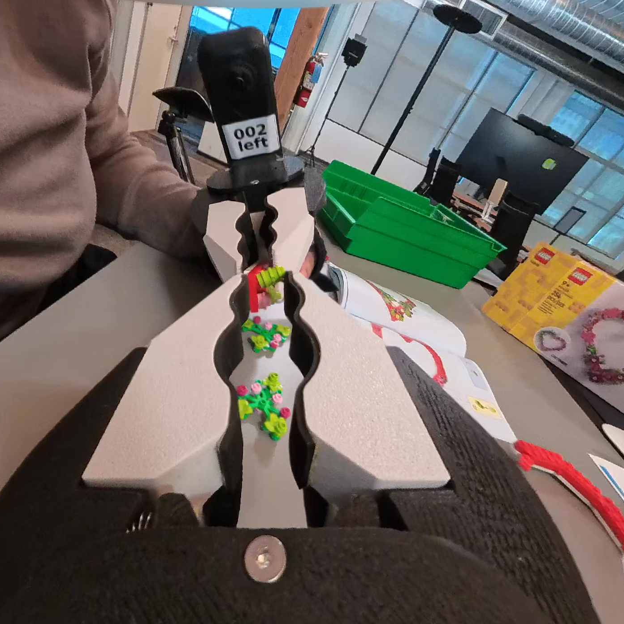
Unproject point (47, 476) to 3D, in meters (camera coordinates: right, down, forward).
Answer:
(-0.048, 0.029, 0.060)

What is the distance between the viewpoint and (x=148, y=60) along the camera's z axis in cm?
303.0

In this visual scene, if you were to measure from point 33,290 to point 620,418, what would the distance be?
697mm

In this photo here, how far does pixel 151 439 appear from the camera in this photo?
0.223 ft

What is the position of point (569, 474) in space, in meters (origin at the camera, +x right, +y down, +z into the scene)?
(0.212, 0.136, 0.336)

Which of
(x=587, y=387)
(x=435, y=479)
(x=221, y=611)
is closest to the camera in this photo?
(x=221, y=611)

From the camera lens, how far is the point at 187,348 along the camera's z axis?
9.1 cm

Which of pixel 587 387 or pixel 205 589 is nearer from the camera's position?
pixel 205 589

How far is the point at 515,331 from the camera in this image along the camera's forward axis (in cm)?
62.9

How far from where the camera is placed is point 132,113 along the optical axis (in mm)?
3193

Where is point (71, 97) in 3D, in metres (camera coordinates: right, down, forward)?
(-0.158, -0.142, 0.217)

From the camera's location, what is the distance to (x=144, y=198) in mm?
337

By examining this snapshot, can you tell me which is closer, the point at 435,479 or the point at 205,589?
the point at 205,589

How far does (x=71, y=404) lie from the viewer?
0.591ft

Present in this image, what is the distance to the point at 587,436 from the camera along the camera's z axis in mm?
446

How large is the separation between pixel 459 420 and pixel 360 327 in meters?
0.04

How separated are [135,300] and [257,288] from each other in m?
0.16

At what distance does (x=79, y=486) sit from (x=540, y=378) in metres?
0.59

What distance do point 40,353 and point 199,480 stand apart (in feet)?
0.61

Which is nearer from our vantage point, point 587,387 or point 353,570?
point 353,570

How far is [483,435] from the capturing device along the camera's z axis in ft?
0.25

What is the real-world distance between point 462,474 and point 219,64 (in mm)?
253

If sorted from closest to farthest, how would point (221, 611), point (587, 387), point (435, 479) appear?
point (221, 611)
point (435, 479)
point (587, 387)
